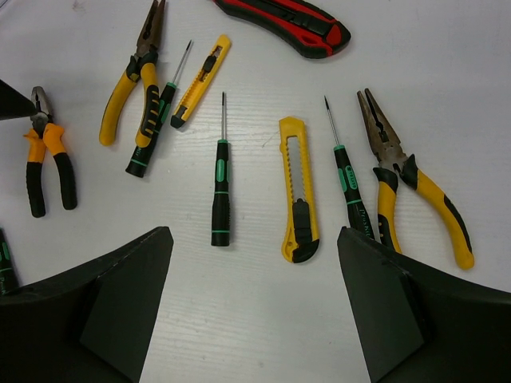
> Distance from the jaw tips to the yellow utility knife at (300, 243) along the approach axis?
About 5.8 cm.
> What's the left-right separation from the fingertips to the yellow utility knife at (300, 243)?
4.0 cm right.
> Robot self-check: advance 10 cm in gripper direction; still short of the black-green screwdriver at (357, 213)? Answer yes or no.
No.
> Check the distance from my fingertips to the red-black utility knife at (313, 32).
About 20.5 cm.
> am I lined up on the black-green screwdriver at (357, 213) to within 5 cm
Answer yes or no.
No.
